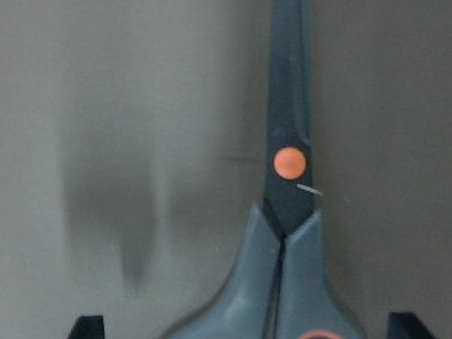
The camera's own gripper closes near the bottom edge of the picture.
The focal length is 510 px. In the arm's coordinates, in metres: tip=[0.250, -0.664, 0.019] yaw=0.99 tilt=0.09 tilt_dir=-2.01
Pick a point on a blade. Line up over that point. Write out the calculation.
Blade: pixel (290, 203)
Going straight down, the gripper lands at: (243, 312)
Error right in the image ≈ 0.015 m
Error up in the image ≈ 0.037 m
Image right, in the arm's axes = (cos(yaw), sin(yaw)) = (cos(0.99), sin(0.99)) = (0.549, 0.836)
Image up, in the arm's axes = (-sin(yaw), cos(yaw)) = (-0.836, 0.549)
Move = error right * image right + error up * image up = 0.015 * (0.549, 0.836) + 0.037 * (-0.836, 0.549) = (-0.023, 0.033) m
Goal = tip + move = (0.250, -0.664) + (-0.023, 0.033) = (0.227, -0.631) m
Distance to move = sqrt((-0.023)^2 + 0.033^2) = 0.040 m
Lined up already (within 0.02 m)? 0.040 >= 0.02, so no
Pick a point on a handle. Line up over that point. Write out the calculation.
Handle: pixel (230, 325)
Going straight down, the gripper lands at: (243, 312)
Error right in the image ≈ -0.005 m
Error up in the image ≈ -0.005 m
Image right, in the arm's axes = (cos(yaw), sin(yaw)) = (cos(0.99), sin(0.99)) = (0.549, 0.836)
Image up, in the arm's axes = (-sin(yaw), cos(yaw)) = (-0.836, 0.549)
Move = error right * image right + error up * image up = -0.005 * (0.549, 0.836) + (-0.005) * (-0.836, 0.549) = (0.001, -0.007) m
Goal = tip + move = (0.250, -0.664) + (0.001, -0.007) = (0.251, -0.671) m
Distance to move = sqrt(0.001^2 + (-0.007)^2) = 0.007 m
Lined up already (within 0.02 m)? 0.007 < 0.02, so yes
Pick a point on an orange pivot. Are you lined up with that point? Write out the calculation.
Orange pivot: pixel (290, 161)
Going straight down, the gripper lands at: (243, 312)
Error right in the image ≈ 0.015 m
Error up in the image ≈ 0.052 m
Image right, in the arm's axes = (cos(yaw), sin(yaw)) = (cos(0.99), sin(0.99)) = (0.549, 0.836)
Image up, in the arm's axes = (-sin(yaw), cos(yaw)) = (-0.836, 0.549)
Move = error right * image right + error up * image up = 0.015 * (0.549, 0.836) + 0.052 * (-0.836, 0.549) = (-0.035, 0.041) m
Goal = tip + move = (0.250, -0.664) + (-0.035, 0.041) = (0.215, -0.623) m
Distance to move = sqrt((-0.035)^2 + 0.041^2) = 0.054 m
Lined up (within 0.02 m)? 0.054 >= 0.02, so no
